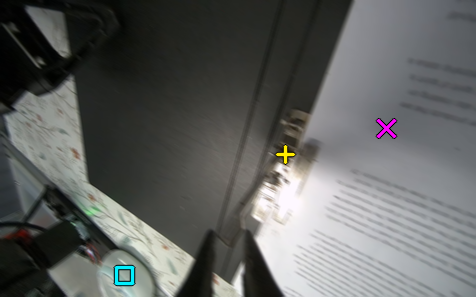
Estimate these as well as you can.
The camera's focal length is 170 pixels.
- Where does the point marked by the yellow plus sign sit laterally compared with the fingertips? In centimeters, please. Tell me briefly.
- Should be 4.4 cm right.
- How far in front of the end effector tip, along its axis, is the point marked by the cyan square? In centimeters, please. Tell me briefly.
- 8.6 cm forward.
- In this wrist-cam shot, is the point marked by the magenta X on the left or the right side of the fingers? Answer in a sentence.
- That's right.
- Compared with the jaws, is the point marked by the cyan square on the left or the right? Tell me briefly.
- Going by the photo, left.
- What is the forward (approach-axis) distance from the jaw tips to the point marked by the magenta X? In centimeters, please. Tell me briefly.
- Close to 2.8 cm.
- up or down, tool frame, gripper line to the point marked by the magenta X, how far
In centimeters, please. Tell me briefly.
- Estimate: 5.2 cm up.
